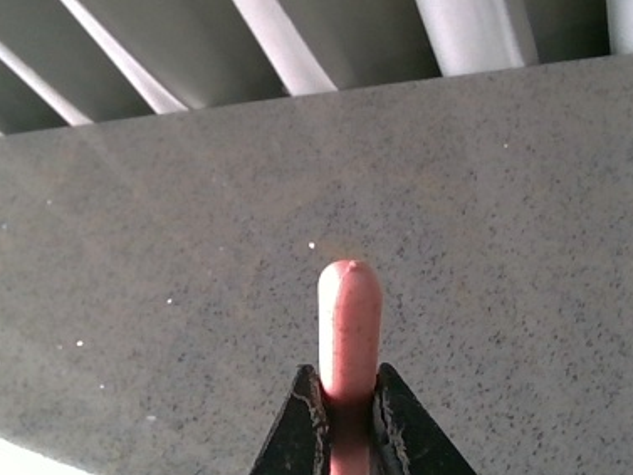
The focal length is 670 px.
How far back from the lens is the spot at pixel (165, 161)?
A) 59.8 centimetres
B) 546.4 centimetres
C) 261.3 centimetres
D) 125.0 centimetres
A) 59.8 centimetres
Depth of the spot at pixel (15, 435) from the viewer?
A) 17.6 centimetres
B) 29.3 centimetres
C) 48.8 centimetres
C) 48.8 centimetres
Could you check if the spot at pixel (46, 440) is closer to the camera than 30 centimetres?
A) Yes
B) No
B) No
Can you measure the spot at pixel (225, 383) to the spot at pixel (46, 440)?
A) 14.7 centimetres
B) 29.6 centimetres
A) 14.7 centimetres
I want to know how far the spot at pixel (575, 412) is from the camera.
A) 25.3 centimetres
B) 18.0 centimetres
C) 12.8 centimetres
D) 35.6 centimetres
D) 35.6 centimetres
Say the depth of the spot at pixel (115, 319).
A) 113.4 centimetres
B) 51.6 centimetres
B) 51.6 centimetres
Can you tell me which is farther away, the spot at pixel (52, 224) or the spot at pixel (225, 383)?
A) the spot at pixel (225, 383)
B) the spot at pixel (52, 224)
B) the spot at pixel (52, 224)
